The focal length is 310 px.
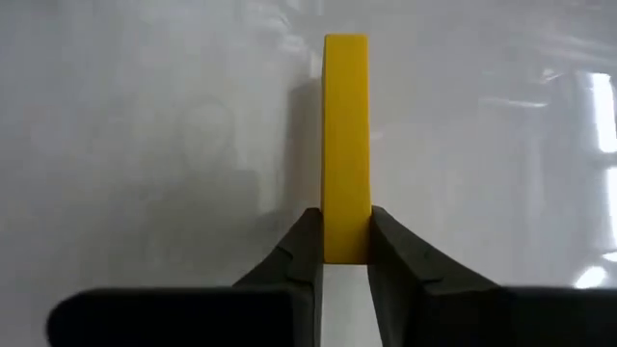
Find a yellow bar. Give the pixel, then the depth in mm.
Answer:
[345,135], 103 mm

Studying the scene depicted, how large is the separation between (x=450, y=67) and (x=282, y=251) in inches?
5.29

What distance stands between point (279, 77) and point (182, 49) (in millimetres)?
39

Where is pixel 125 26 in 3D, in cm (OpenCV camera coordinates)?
(-6.7, -5.6, 11.7)

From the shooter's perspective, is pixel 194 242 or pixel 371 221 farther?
pixel 194 242

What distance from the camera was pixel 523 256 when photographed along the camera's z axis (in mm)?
158

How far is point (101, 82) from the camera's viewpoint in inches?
4.45

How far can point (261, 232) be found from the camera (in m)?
0.12

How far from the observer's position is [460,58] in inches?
6.26

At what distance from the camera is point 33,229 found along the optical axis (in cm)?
10.3

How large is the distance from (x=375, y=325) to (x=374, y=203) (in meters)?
0.05

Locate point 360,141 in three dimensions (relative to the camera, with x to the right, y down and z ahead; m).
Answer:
(0.018, -0.011, 0.103)

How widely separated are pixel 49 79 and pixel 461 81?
17.6cm

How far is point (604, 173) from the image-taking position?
0.591 feet

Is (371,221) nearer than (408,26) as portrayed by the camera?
Yes

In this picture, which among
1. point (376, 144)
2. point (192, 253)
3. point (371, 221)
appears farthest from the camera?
point (376, 144)

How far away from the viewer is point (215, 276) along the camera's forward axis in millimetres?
117

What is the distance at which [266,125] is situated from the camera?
0.13 m
